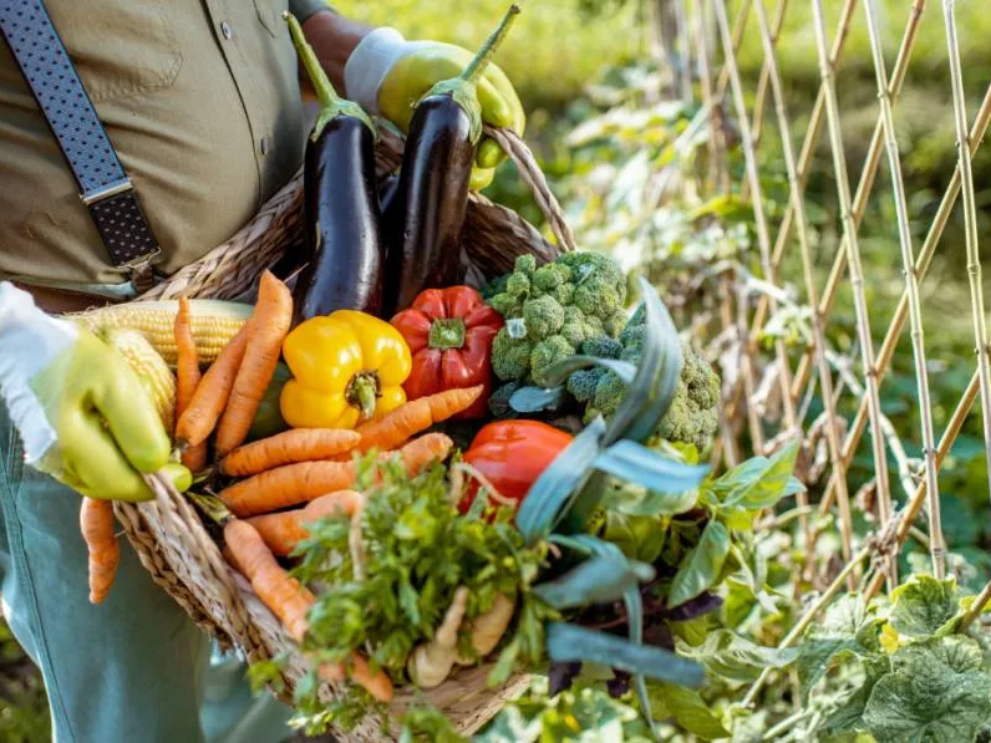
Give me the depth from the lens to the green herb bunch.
838 millimetres
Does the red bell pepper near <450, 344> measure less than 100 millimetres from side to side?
Yes
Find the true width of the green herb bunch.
133 millimetres
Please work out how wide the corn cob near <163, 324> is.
43 millimetres
